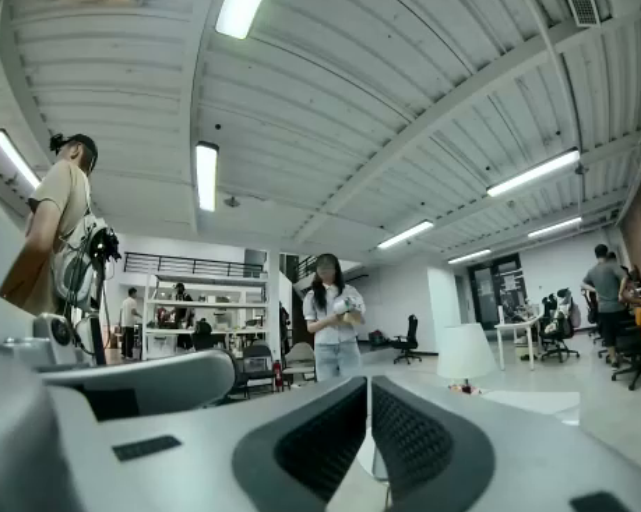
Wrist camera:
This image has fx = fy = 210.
Is point 542,307 further back in the scene than point 513,257?
A: No
B: Yes
-> A
Please determine how far apart point 542,307 and point 479,180 are.
A: 513 cm
B: 327 cm
-> B
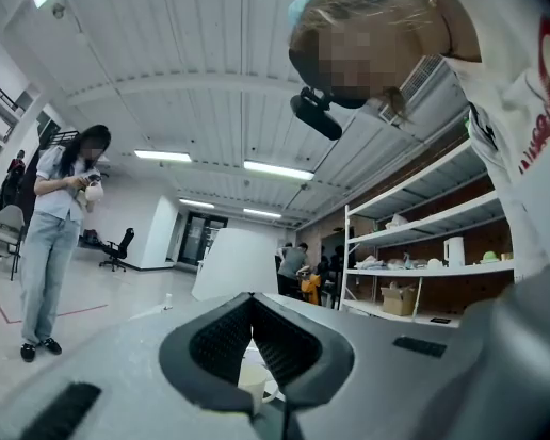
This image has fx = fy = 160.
Is point 259,246 further back in the scene than point 231,109?
A: No
B: Yes
-> A
Please determine how far apart point 172,207 and point 252,183 are.
A: 79 cm
B: 158 cm
C: 39 cm
D: 319 cm
-> D
